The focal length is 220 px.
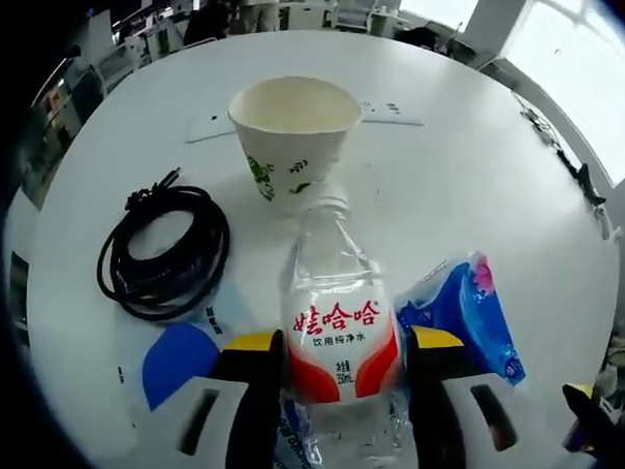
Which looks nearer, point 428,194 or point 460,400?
point 460,400

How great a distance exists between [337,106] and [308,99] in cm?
2.1

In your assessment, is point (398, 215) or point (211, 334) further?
point (398, 215)

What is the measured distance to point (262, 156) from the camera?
0.11 metres

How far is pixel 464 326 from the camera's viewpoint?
4.04 inches

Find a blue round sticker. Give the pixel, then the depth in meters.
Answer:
(177, 364), 0.099 meters

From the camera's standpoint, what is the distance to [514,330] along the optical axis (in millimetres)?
123

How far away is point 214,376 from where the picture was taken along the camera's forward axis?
6.5 centimetres

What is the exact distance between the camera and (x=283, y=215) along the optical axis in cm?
16.2

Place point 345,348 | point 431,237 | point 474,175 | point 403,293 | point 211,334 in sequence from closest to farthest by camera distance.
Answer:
point 345,348 < point 211,334 < point 403,293 < point 431,237 < point 474,175

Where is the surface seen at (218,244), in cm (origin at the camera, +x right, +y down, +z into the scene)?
(-6.2, 0.6, 13.5)

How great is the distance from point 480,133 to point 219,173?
0.39 meters

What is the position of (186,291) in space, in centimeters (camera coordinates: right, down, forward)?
(-7.9, 3.4, 11.5)

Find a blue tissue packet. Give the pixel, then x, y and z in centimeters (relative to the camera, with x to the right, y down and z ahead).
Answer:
(463, 312), at (9.2, 4.9, 10.5)

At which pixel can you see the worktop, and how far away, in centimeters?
(481,169), 21.0 centimeters

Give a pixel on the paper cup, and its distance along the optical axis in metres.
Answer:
(294, 136), 0.093 metres

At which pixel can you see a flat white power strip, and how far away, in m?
(383,112), 0.239 m

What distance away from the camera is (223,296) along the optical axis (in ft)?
0.42

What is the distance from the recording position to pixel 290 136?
0.09 meters

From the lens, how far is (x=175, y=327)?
11.0 cm

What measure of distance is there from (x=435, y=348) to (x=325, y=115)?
133 mm

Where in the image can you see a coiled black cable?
(162, 252)

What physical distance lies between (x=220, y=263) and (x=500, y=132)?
507mm
